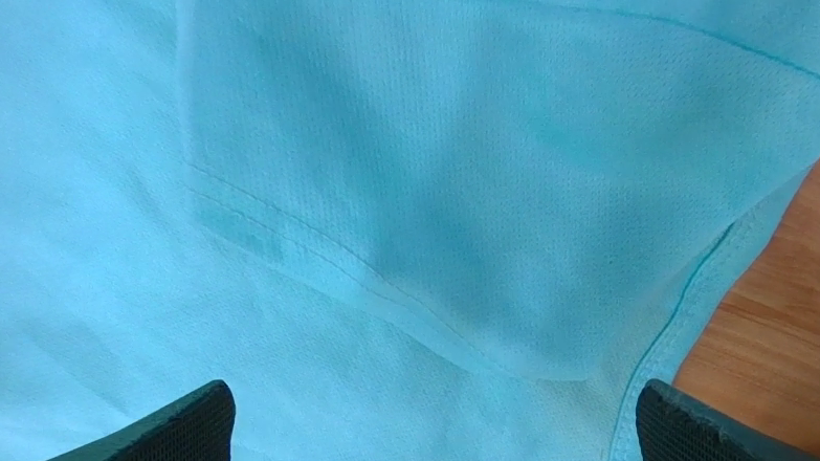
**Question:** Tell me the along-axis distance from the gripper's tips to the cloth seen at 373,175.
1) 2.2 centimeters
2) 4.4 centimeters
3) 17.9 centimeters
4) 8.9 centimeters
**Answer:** 4) 8.9 centimeters

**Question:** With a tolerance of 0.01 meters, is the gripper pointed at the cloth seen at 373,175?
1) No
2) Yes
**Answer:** 1) No

